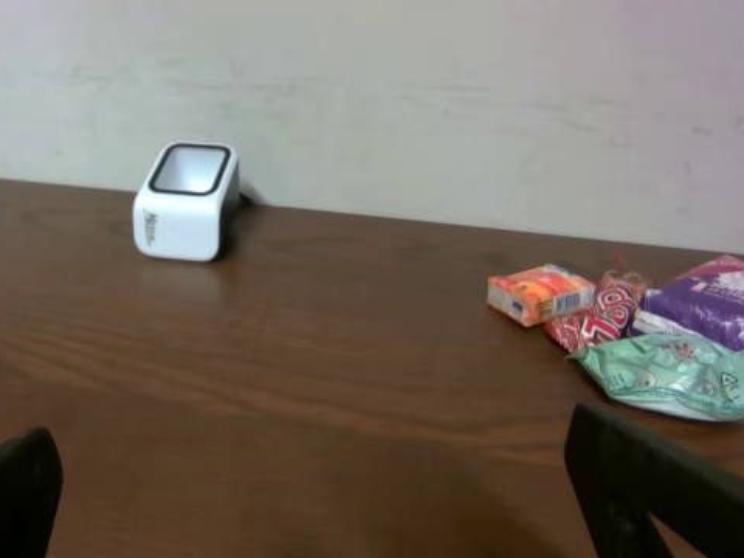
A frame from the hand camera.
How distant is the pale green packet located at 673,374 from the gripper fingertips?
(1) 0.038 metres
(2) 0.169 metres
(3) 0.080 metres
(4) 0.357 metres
(4)
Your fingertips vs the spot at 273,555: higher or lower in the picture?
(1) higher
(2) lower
(1)
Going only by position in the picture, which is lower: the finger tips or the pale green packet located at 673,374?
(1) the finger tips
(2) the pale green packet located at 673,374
(1)
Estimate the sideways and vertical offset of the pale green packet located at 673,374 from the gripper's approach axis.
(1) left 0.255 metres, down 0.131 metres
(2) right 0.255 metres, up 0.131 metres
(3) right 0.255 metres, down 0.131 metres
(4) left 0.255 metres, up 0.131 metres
(3)
